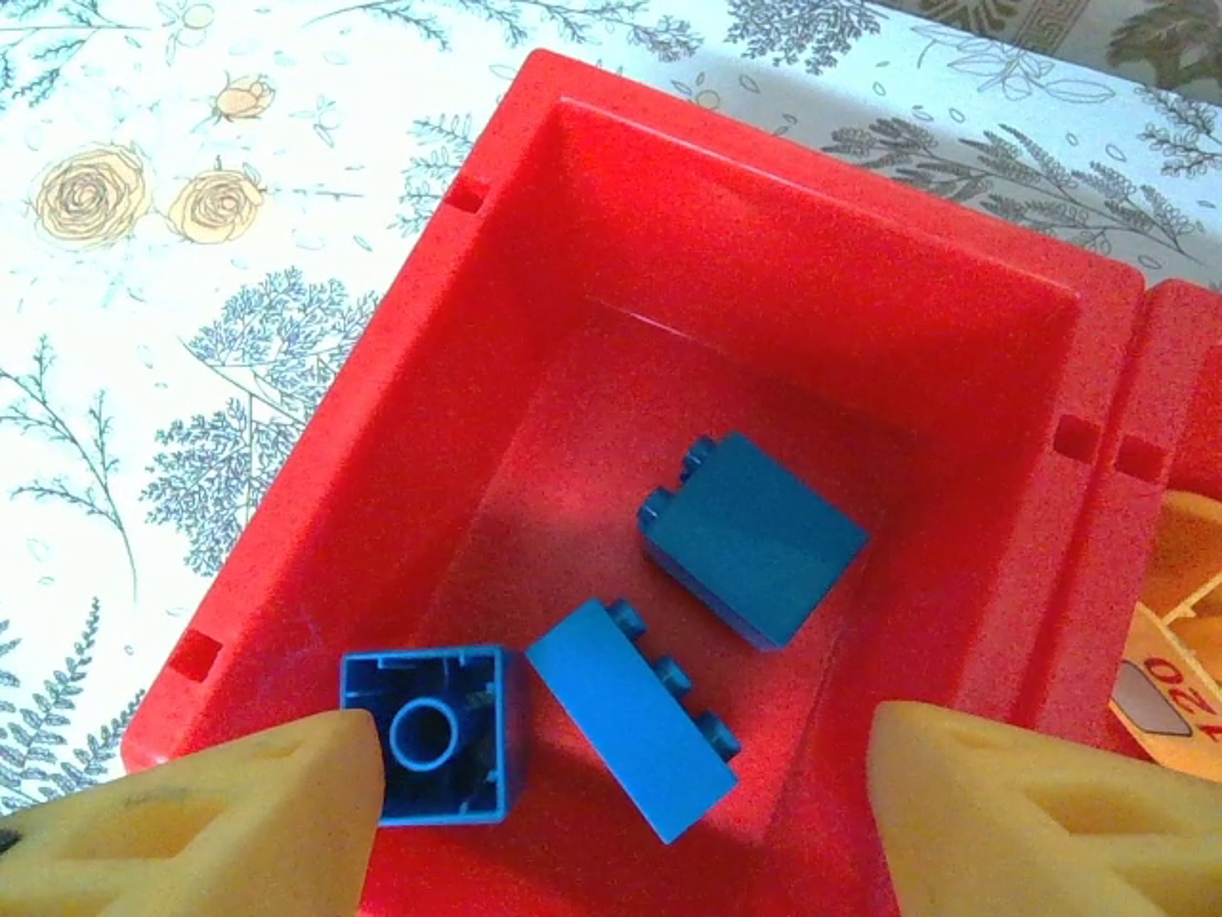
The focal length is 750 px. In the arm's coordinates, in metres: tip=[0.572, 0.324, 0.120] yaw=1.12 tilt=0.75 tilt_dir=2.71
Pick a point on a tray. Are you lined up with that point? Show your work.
Tray: at (363, 478)
Spot straight below the gripper: (630, 724)
Error right in the picture: about -0.045 m
Error up in the picture: about 0.043 m
Picture right, in the arm's axes = (cos(yaw), sin(yaw)) = (cos(1.12), sin(1.12)) = (0.436, 0.900)
Picture up, in the arm's axes = (-sin(yaw), cos(yaw)) = (-0.900, 0.436)
Move = error right * picture right + error up * picture up = -0.045 * (0.436, 0.900) + 0.043 * (-0.900, 0.436) = (-0.058, -0.022) m
New position = tip + move = (0.572, 0.324) + (-0.058, -0.022) = (0.514, 0.302) m
Distance to move = sqrt((-0.058)^2 + (-0.022)^2) = 0.062 m
Lined up (within 0.02 m)? 0.062 >= 0.02, so no
